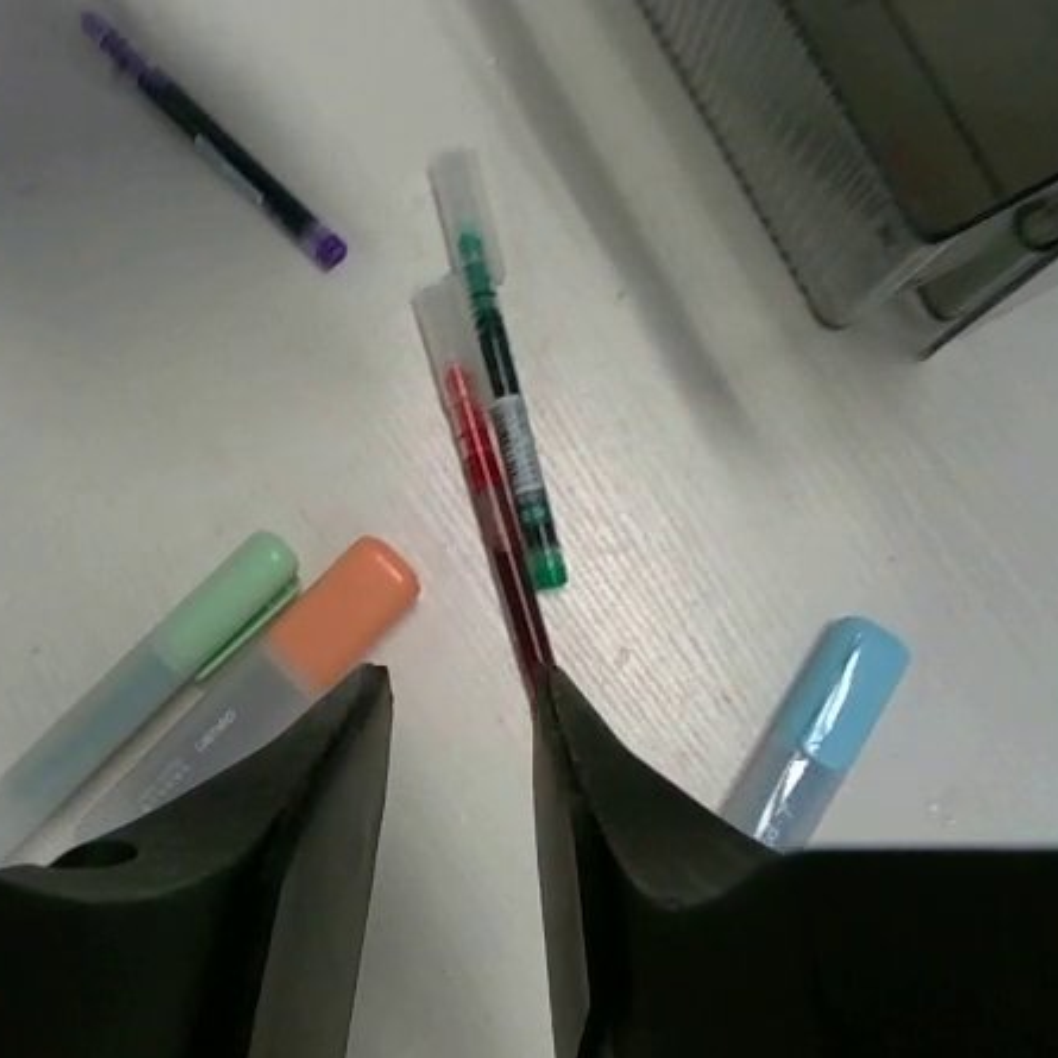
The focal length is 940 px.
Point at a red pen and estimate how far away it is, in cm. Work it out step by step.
Pixel: (448, 334)
Endpoints: (436, 287), (534, 691)
Span in pixels = sqrt((534 - 436)**2 + (691 - 287)**2) = 416 px
True span ~ 12.7 cm
Depth = focal length * true span / span in pixels = 940 * 12.7 / 416 = 28.7 cm
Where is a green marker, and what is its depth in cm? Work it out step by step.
Pixel: (464, 212)
Endpoints: (450, 154), (557, 585)
Span in pixels = sqrt((557 - 450)**2 + (585 - 154)**2) = 444 px
True span ~ 14.2 cm
Depth = focal length * true span / span in pixels = 940 * 14.2 / 444 = 30.1 cm
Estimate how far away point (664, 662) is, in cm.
27.9
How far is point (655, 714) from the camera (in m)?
0.28
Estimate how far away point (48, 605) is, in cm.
27.3
